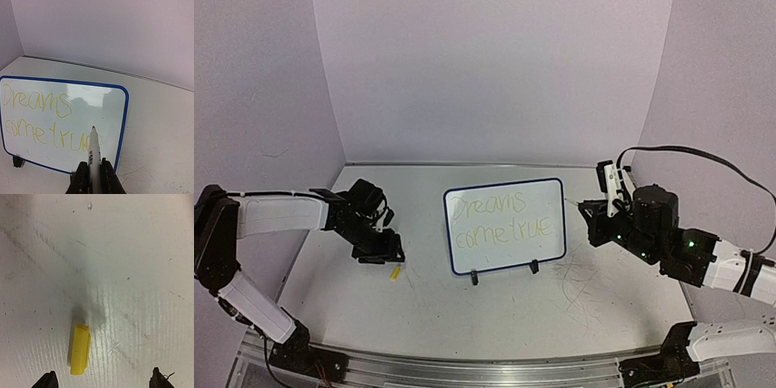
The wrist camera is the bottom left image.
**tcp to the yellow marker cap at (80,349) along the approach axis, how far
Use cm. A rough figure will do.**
4

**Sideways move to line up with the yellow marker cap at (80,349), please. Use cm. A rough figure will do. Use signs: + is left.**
2

